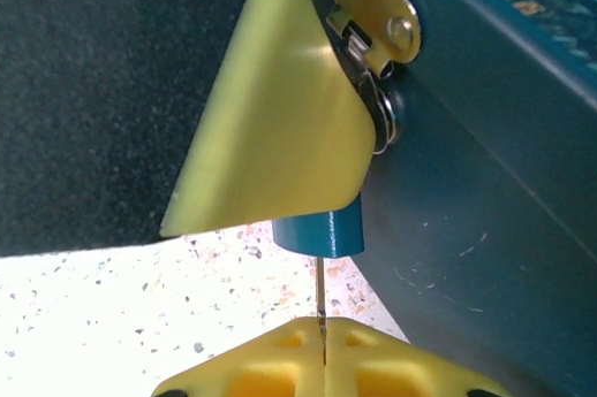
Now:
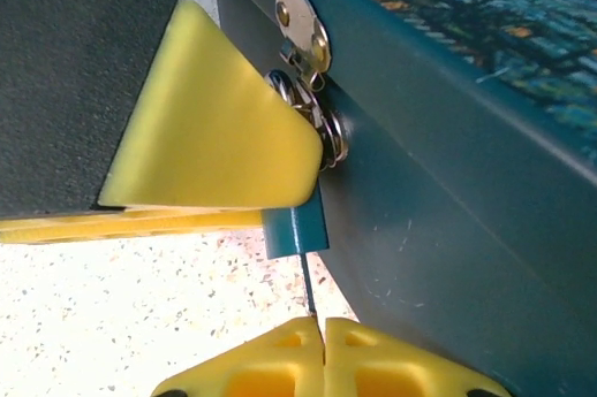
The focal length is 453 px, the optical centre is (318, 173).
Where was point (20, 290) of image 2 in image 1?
out of view
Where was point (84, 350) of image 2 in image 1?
out of view
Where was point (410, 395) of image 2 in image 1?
on the gripper
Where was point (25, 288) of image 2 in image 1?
out of view
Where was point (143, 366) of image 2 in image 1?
[53, 326]
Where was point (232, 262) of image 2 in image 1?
hidden
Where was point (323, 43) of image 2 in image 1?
moved
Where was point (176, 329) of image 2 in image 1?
[97, 282]
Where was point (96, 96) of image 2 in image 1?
moved
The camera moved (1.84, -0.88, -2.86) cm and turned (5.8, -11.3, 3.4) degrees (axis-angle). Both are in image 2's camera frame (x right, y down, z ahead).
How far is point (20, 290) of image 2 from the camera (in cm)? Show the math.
Match in image 1: out of view, so can't triangulate
Depth by eye ≈ 24.7 cm
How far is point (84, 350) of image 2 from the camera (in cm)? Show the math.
Match in image 1: out of view, so can't triangulate
Depth by eye ≈ 21.1 cm
